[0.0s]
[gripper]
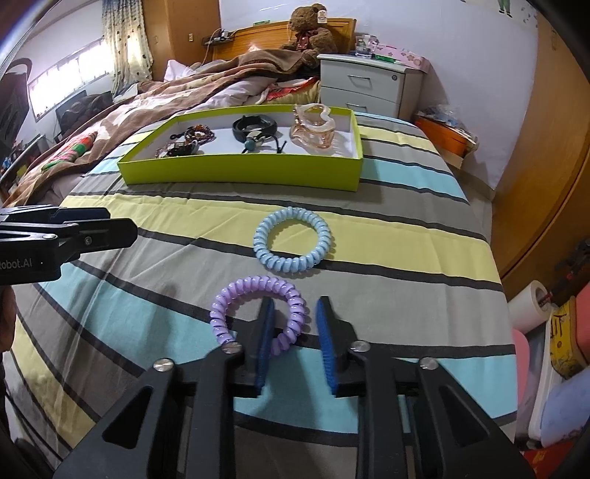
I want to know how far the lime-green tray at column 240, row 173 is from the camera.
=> 7.7 inches
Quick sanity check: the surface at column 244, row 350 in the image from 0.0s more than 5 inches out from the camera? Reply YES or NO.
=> NO
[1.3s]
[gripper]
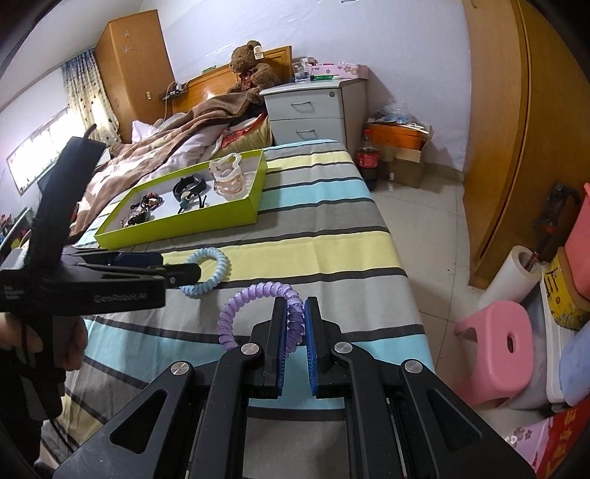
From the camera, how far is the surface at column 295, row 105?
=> 34.8 inches
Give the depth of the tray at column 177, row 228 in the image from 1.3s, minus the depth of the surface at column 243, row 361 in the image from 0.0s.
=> 6.8 inches
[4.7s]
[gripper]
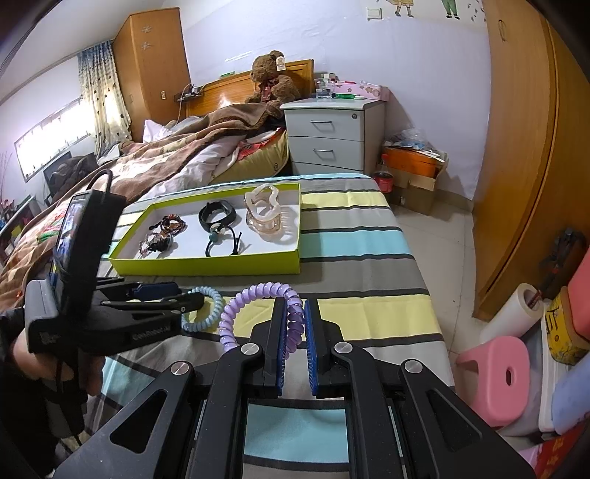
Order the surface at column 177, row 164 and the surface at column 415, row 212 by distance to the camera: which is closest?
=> the surface at column 177, row 164
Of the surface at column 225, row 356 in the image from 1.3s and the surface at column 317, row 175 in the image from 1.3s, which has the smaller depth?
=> the surface at column 225, row 356 in the image from 1.3s
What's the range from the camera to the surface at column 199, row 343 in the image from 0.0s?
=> 4.5 inches
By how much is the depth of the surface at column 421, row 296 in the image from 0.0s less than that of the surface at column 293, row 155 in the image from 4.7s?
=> 37.6 inches
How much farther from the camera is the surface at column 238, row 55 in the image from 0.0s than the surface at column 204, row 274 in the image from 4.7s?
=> 27.6 inches
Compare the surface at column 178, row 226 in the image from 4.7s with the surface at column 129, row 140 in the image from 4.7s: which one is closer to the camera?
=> the surface at column 178, row 226 in the image from 4.7s
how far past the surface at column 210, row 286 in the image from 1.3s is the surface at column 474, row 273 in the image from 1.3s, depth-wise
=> 16.1 inches
